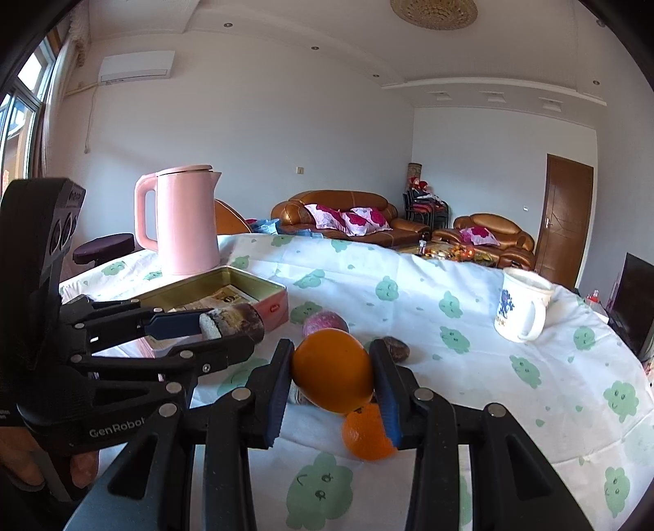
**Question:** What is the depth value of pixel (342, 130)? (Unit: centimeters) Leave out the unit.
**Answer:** 312.4

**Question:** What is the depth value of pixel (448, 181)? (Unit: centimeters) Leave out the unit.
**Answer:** 388.3

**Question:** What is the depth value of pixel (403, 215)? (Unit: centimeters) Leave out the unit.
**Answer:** 436.7

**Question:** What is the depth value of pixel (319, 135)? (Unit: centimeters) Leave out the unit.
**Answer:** 292.4

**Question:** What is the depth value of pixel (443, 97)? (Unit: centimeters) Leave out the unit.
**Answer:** 308.8

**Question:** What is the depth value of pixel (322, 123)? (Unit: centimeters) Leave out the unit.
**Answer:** 287.5

